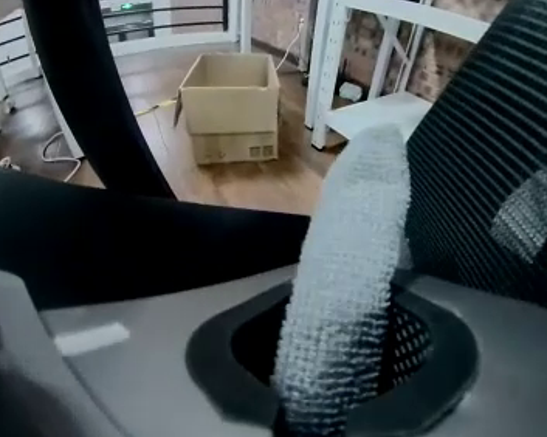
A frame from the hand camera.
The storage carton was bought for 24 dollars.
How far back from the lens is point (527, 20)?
2.8 centimetres
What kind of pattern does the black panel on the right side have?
Fine parallel ridges
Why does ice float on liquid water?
Ice floats because it is less dense than liquid water.
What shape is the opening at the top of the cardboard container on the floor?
Its opening is roughly rectangular.
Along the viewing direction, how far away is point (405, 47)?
85.0 centimetres
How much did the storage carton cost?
The storage carton cost 24 dollars.
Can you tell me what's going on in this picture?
A pale, textured, finger-like object pokes up near a dark-rimmed opening in a grey surface, with an open cardboard box on a wooden floor and white shelving against a brick wall behind it.
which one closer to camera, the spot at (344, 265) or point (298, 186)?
The spot at (344, 265)
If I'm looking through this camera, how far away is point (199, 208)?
15.7 centimetres
